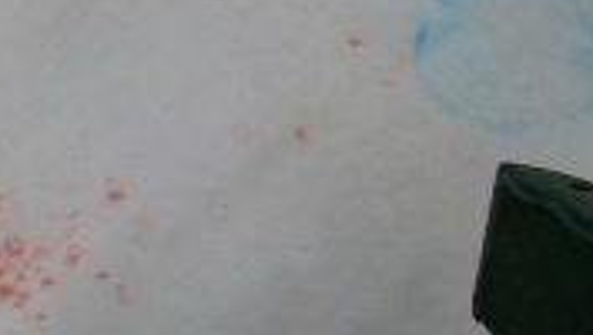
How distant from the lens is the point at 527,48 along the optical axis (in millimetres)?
177

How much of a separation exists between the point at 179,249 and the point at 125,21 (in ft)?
0.245

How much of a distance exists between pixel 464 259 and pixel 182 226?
0.060m

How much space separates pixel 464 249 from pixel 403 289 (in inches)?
0.58

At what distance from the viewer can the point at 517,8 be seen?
0.603 feet

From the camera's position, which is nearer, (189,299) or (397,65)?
(189,299)

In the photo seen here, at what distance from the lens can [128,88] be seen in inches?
7.36

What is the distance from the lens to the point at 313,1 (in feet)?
0.637

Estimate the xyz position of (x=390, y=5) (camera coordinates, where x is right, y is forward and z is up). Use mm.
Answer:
(22, 190, 39)

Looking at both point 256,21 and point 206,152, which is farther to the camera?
point 256,21

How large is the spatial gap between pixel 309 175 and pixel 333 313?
33mm

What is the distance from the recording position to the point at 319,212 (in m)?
0.160

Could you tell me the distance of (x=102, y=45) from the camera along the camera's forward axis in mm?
197

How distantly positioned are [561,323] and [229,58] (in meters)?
0.117

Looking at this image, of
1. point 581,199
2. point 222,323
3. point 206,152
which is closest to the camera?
point 581,199

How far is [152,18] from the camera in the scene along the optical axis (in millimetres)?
200

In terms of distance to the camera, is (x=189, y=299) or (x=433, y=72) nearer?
(x=189, y=299)

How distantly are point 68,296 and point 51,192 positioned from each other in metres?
0.029

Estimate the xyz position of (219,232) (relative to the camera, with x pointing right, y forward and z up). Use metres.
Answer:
(-0.017, 0.160, -0.014)

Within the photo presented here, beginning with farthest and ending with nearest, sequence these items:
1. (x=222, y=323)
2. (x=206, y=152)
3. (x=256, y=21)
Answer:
(x=256, y=21)
(x=206, y=152)
(x=222, y=323)

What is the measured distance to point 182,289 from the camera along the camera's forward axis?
15.3 centimetres

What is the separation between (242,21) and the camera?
19.4 centimetres

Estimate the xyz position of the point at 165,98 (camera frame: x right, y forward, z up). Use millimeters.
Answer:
(-33, 183, 17)
